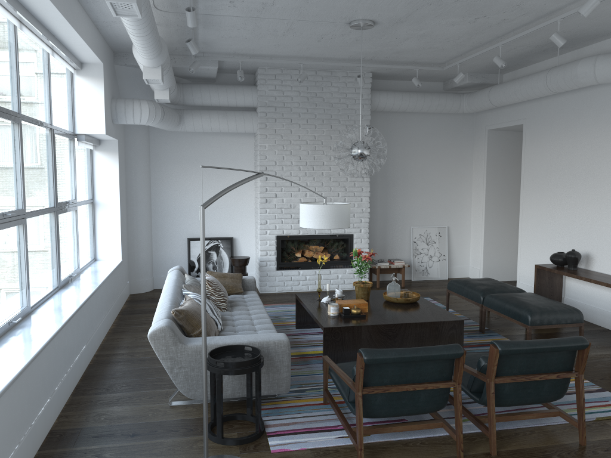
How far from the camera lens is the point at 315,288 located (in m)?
7.86

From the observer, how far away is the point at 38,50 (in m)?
24.5

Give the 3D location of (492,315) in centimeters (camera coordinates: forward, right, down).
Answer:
(652, 230, 106)

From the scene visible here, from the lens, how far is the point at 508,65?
726cm

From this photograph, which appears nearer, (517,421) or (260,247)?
(517,421)

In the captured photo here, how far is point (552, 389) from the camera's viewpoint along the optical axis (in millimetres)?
3397

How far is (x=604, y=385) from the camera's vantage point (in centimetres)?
432

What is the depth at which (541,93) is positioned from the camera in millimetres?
6479

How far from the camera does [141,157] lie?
7576 mm

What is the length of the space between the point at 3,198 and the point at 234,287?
21.9 meters

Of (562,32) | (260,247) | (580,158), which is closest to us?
(562,32)

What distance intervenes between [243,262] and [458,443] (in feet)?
15.0

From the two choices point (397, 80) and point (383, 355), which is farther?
point (397, 80)

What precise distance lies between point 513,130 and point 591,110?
7.47 ft

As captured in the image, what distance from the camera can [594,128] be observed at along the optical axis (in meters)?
6.10

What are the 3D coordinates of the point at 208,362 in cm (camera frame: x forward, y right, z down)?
(340, -62, 86)

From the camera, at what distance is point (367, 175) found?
17.6ft

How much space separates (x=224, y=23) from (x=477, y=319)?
437 cm

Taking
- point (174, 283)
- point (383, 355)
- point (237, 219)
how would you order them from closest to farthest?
point (383, 355) → point (174, 283) → point (237, 219)

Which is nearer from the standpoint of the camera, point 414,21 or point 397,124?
point 414,21

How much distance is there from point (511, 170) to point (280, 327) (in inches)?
192

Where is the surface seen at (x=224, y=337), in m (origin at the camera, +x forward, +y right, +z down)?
(3.79, -0.58, 0.78)

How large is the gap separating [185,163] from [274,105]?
160cm
